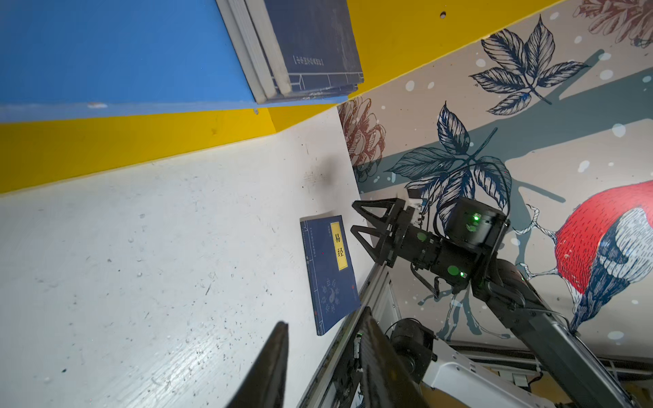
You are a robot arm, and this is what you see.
is the gripper right of the yellow label at pixel (338, 244)
Return a boolean. false
is the gripper right of the book at pixel (332, 279)
Return a boolean. false
Along the gripper's forward direction, how far do the fingertips have left to the yellow label at pixel (338, 244)? 0.329m
Question for the scene: gripper goes 0.44m ahead in its facing direction — is the book at pixel (332, 279) still beyond it? Return a boolean. false
